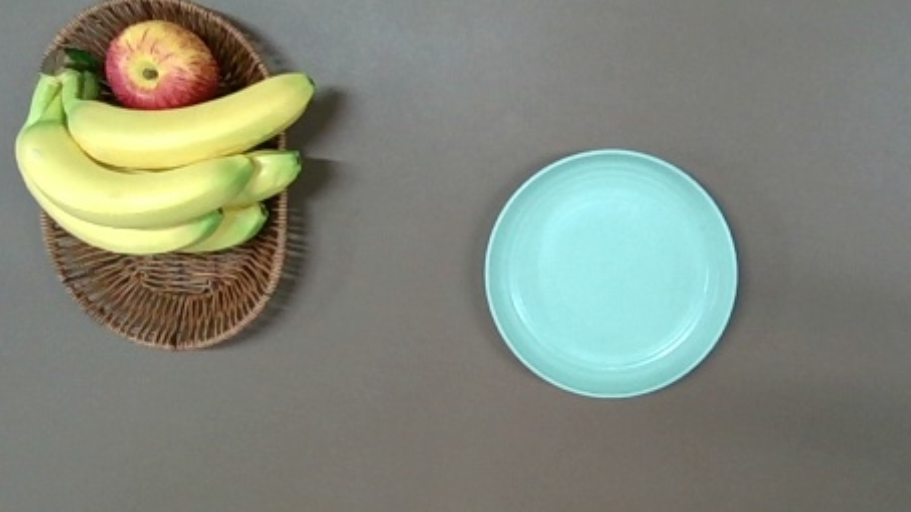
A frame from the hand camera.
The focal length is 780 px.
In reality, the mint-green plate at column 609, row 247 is 19.7 cm wide.
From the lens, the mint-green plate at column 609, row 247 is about 63.2 cm away.
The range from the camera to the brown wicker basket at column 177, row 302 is 65.4 cm.
